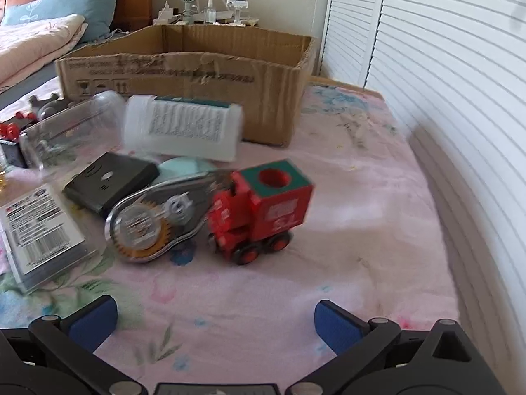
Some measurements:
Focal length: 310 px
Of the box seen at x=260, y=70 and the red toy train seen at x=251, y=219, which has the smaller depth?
the red toy train
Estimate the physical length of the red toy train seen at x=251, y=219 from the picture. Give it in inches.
~2.6 inches
